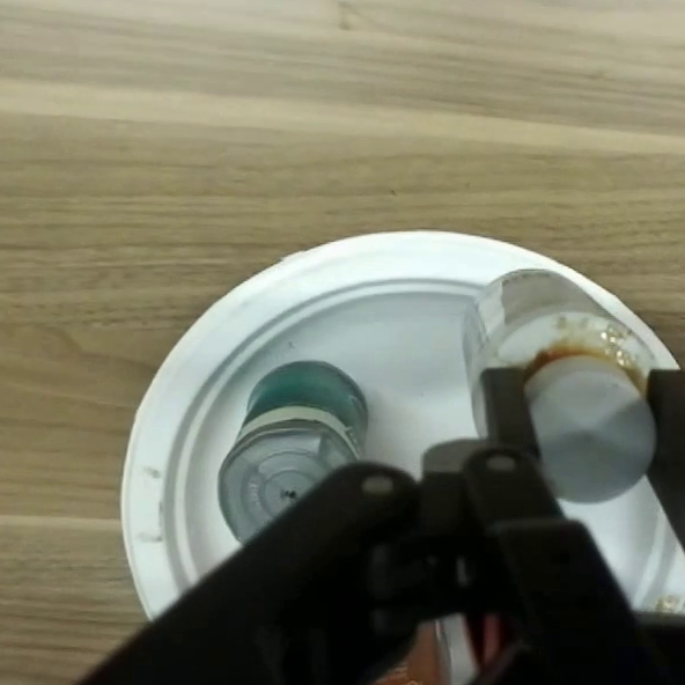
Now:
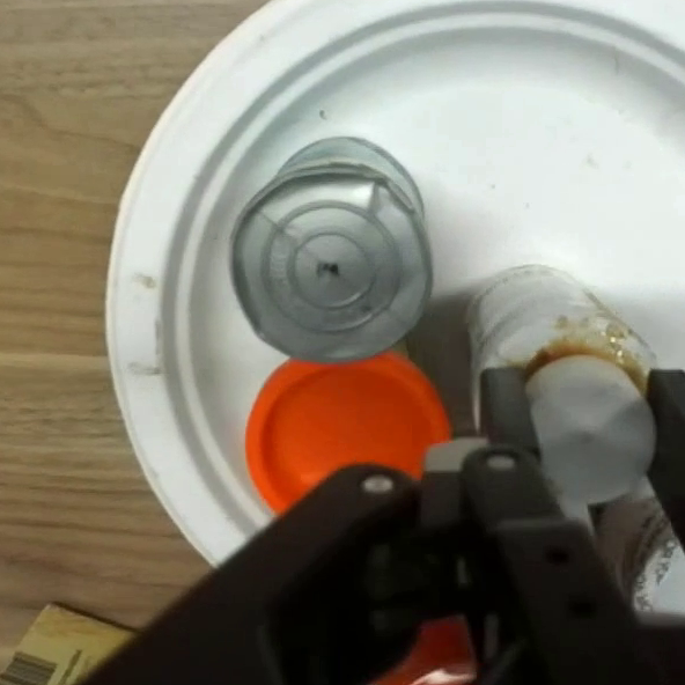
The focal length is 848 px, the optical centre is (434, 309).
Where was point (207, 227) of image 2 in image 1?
[201, 430]
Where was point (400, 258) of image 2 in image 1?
hidden
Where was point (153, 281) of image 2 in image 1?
[158, 473]
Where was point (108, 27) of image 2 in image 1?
[129, 279]
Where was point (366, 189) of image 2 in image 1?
[317, 440]
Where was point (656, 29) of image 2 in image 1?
hidden
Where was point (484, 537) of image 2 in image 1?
on the gripper
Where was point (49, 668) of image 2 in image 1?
out of view
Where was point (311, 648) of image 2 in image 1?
on the gripper
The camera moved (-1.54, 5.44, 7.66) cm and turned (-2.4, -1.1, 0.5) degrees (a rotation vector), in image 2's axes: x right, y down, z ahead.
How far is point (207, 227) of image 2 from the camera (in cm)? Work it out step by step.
In image 1: (201, 430)
Lens distortion: small
Without the rotation = (201, 430) rotated by (2.4, 1.1, -0.5) degrees = (220, 395)
Shift in y = 395 − 227 = 168 px
Pixels from centre = 395 − 309 = 86 px
Depth = (focal length × move down − pixels from centre × move ahead) / shift = (848 × 5.44 − 86 × 7.66) / 168 = (4613.12 − 658.76) / 168 = 3954.36 / 168 = 23.5 cm
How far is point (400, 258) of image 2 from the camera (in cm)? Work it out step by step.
In image 1: hidden, so can't triangulate
Depth ≈ 18.5 cm
